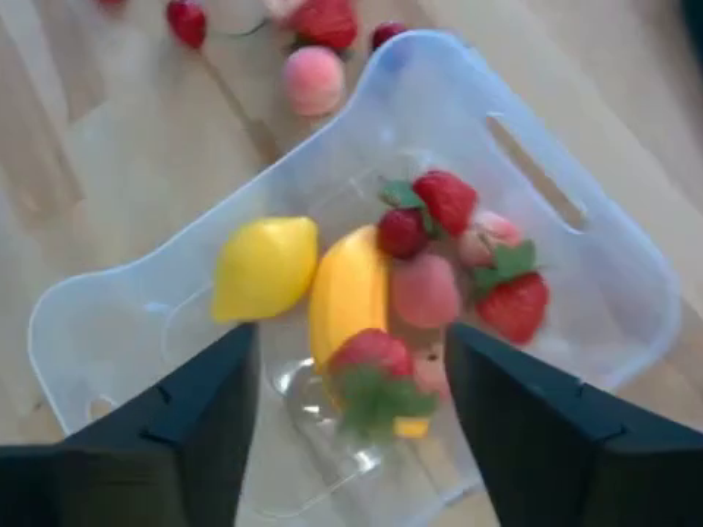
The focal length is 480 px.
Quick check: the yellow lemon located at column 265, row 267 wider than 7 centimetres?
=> no
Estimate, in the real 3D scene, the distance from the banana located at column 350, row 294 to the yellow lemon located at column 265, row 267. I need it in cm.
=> 3.9
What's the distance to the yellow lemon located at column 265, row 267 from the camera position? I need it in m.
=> 0.210
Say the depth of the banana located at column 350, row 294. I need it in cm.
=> 20.6
